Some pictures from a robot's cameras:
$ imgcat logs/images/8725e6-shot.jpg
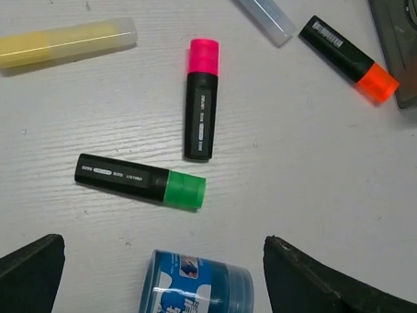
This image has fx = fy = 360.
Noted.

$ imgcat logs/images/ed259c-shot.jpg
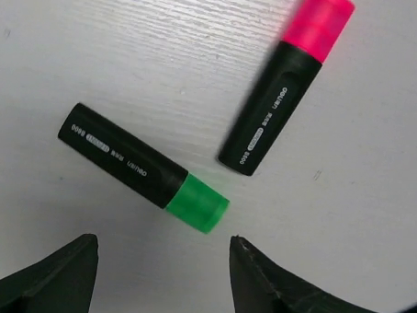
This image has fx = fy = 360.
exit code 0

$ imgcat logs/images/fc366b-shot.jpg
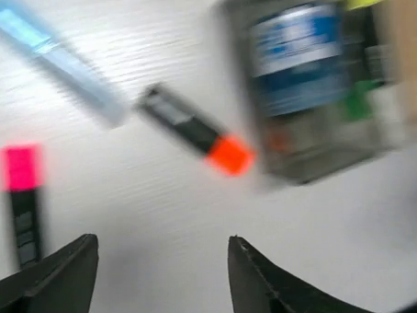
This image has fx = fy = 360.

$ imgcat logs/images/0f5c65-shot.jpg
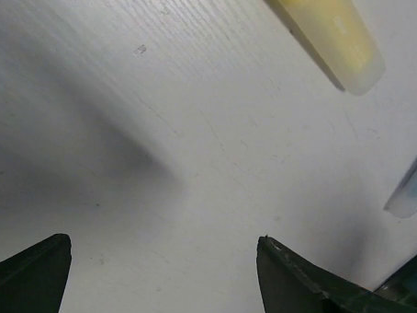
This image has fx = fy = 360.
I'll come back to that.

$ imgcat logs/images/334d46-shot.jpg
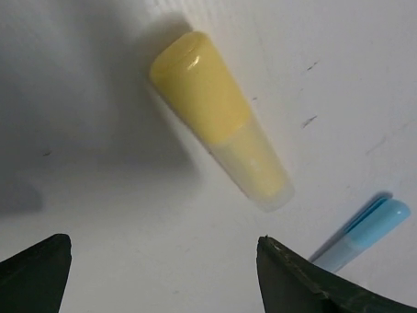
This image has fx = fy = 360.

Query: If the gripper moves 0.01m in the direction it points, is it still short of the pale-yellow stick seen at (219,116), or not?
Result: yes
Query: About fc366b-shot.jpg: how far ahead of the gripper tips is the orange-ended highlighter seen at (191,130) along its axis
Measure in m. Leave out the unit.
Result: 0.152
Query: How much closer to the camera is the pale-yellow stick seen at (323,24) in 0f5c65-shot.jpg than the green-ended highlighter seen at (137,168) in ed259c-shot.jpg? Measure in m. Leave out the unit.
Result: 0.043
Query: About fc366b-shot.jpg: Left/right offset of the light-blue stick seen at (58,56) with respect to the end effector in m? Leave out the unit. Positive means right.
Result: -0.083
